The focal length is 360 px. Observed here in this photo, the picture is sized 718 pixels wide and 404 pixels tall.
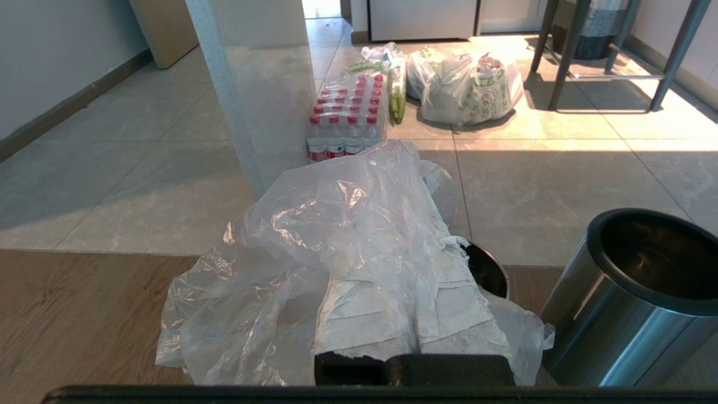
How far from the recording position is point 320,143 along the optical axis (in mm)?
1196

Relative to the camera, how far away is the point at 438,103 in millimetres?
1443

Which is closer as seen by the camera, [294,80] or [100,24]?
[294,80]

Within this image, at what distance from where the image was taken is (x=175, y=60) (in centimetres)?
227.1

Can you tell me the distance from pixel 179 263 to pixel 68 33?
1.569 meters

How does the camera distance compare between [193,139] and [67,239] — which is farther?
[193,139]

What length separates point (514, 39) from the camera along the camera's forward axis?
223.6cm

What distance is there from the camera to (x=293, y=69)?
1.047 metres

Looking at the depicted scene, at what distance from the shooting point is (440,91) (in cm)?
141.9

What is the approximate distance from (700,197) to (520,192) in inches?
20.93

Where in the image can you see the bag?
[348,246]

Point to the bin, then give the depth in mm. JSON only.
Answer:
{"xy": [634, 315], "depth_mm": 525}

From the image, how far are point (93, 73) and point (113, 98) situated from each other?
178mm

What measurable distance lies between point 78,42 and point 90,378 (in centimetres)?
181.0

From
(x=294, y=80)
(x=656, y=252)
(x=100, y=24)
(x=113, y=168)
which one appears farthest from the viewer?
(x=100, y=24)

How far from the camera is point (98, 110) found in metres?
1.804

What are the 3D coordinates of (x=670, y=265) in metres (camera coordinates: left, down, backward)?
(-0.535, 0.102, -0.617)

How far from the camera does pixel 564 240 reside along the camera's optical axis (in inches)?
38.72

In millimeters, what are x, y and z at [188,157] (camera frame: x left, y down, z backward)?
(669, -186, -1421)
